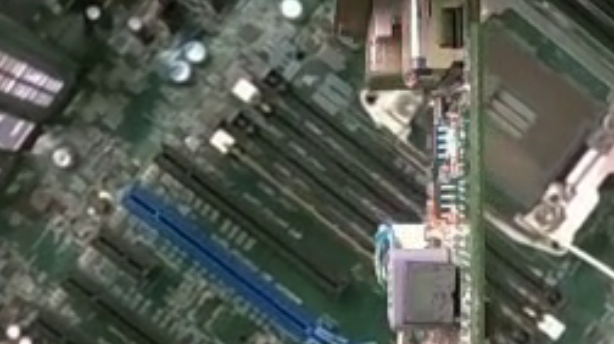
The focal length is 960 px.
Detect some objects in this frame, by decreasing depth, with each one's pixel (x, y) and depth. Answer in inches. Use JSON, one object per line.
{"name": "black RAM slot", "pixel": [132, 259], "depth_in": 14.8}
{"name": "black RAM slot", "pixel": [291, 159], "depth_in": 14.8}
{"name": "black RAM slot", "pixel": [176, 164], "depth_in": 14.6}

